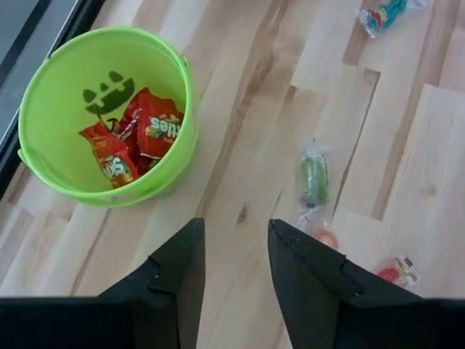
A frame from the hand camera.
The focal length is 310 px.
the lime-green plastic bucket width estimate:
0.149 m
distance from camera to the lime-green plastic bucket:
0.296 m
